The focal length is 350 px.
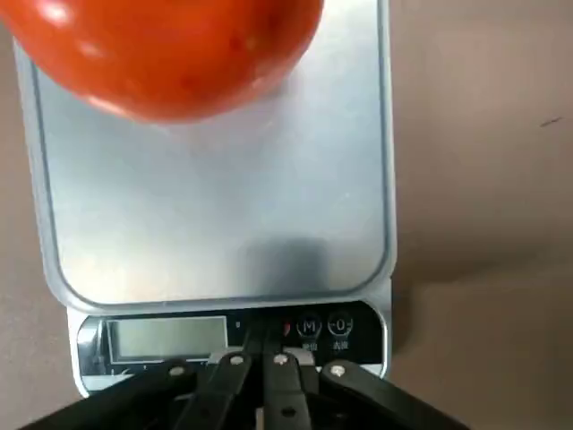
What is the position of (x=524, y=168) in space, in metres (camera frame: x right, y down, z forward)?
(0.121, -0.026, 0.176)

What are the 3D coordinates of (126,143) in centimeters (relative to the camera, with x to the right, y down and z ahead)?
(-6.4, -3.0, 13.7)

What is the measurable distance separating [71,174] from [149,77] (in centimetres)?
7.9

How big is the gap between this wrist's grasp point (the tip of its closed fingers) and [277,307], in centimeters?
1.2

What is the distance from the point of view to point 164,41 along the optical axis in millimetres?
77

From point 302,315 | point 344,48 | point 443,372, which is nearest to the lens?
point 344,48

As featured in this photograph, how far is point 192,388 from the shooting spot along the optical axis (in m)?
0.10

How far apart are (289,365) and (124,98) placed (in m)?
0.09

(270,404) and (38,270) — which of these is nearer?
(270,404)

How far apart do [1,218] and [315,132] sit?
0.16 metres

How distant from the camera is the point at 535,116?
0.571 feet

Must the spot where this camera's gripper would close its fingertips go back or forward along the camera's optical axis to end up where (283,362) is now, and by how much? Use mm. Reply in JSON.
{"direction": "back", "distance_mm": 48}

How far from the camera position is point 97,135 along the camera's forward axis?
0.14 metres

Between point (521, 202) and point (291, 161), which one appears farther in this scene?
point (521, 202)

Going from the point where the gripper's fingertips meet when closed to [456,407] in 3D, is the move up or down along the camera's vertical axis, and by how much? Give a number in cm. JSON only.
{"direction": "down", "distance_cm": 5.1}

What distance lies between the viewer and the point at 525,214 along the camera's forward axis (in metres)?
0.18

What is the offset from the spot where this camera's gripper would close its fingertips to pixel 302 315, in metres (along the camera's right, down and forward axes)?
(0.015, -0.006, 0.004)

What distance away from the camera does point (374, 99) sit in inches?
5.44

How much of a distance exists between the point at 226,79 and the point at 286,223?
0.224 ft

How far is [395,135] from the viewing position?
0.17 m

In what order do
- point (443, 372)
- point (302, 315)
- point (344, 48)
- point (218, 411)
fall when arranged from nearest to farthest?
point (218, 411), point (344, 48), point (302, 315), point (443, 372)

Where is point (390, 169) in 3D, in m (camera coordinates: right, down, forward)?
(0.042, -0.020, 0.141)

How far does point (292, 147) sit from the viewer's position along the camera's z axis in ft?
0.46

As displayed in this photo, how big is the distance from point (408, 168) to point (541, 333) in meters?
0.11

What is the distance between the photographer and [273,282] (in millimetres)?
144

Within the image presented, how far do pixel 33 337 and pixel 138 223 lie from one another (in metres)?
0.10

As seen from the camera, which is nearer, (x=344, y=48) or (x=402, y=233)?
(x=344, y=48)
